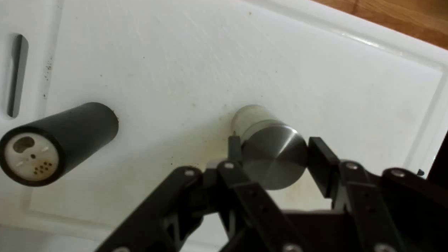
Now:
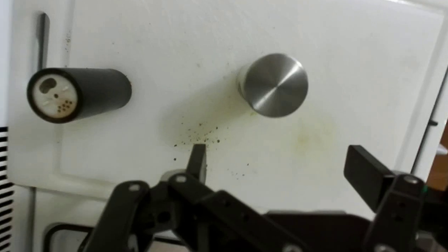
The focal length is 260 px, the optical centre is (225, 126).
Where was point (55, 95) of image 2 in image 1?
[32, 156]
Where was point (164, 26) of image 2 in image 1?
[160, 61]
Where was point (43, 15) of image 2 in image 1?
[20, 36]
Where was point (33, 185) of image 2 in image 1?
[1, 222]
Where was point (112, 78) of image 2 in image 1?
[96, 119]
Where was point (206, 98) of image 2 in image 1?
[199, 139]
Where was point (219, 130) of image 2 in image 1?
hidden
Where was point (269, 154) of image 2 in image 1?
hidden
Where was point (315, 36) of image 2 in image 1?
[317, 83]
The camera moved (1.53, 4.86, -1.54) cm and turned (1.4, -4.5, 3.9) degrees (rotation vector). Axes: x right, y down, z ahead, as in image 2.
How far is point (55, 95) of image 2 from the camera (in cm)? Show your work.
Same point in image 1: (32, 156)
Lens distortion: small
With the camera's turn undone = (32, 156) rotated by (-1.4, 4.5, -3.9) degrees = (64, 172)
Disparity in y = 172 - 95 = 77 px
Pixels from centre = 172 - 126 = 46 px
Depth = (focal length * move down - pixels from centre * move ahead) / disparity = (260 * 4.86 - 46 * (-1.54)) / 77 = (1263.6 - (-70.84)) / 77 = 1334.44 / 77 = 17.3 cm
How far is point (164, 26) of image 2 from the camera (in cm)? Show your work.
Same point in image 1: (160, 61)
Lens distortion: small
With the camera's turn undone = (160, 61) rotated by (-1.4, 4.5, -3.9) degrees = (178, 73)
Disparity in y = 73 - 26 = 47 px
Pixels from centre = 73 - 126 = -53 px
Depth = (focal length * move down - pixels from centre * move ahead) / disparity = (260 * 4.86 - (-53) * (-1.54)) / 47 = (1263.6 - 81.62) / 47 = 1181.98 / 47 = 25.1 cm
